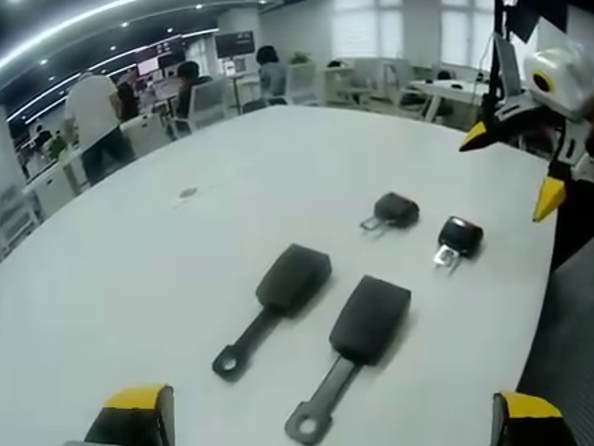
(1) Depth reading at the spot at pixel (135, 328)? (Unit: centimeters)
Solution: 25.8 centimetres
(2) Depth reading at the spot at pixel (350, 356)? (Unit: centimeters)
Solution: 20.3 centimetres
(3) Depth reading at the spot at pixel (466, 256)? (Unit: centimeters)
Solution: 28.6 centimetres
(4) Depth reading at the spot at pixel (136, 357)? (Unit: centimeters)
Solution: 22.7 centimetres
